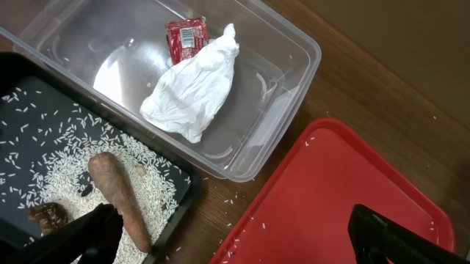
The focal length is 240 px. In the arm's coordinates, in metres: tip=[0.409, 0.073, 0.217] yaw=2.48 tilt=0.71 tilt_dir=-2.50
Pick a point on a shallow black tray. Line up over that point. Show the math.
Shallow black tray: at (21, 95)
Going straight down, the gripper lands at: (197, 195)
Error right in the picture ~ -0.217 m
Error up in the picture ~ 0.119 m
Picture right, in the arm's axes = (cos(yaw), sin(yaw)) = (cos(2.48), sin(2.48)) = (-0.789, 0.614)
Picture up, in the arm's axes = (-sin(yaw), cos(yaw)) = (-0.614, -0.789)
Move = error right * picture right + error up * picture up = -0.217 * (-0.789, 0.614) + 0.119 * (-0.614, -0.789) = (0.098, -0.227) m
Goal = tip + move = (0.409, 0.073) + (0.098, -0.227) = (0.507, -0.154) m
Distance to move = sqrt(0.098**2 + (-0.227)**2) = 0.247 m
Lined up before the move (within 0.02 m)? 0.247 >= 0.02, so no
